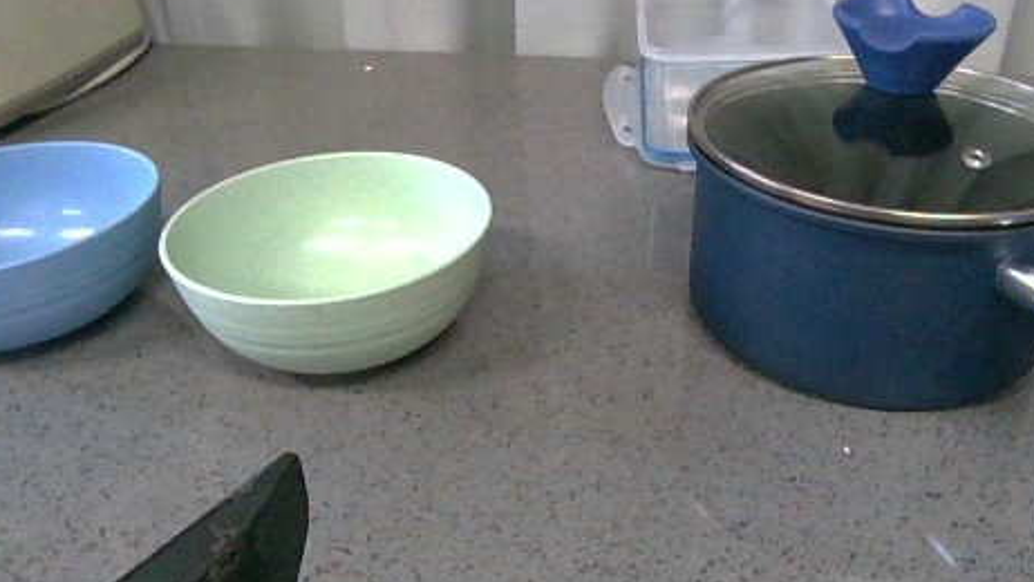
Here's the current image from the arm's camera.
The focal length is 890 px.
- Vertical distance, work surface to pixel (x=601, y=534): 0.0 cm
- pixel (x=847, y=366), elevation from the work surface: 2.1 cm
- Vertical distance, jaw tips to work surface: 15.5 cm
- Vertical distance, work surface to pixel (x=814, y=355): 2.2 cm
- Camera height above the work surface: 22.6 cm
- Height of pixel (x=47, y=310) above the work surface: 2.9 cm
